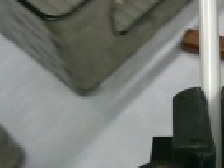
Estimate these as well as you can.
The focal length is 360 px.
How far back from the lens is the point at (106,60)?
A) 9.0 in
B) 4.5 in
A) 9.0 in
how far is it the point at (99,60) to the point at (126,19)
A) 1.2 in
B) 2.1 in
A) 1.2 in
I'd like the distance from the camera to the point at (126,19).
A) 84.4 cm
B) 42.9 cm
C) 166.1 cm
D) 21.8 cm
D) 21.8 cm
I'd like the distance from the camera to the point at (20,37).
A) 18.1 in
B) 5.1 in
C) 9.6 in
C) 9.6 in
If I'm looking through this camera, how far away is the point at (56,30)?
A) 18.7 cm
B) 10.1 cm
A) 18.7 cm
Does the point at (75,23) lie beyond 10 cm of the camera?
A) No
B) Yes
B) Yes
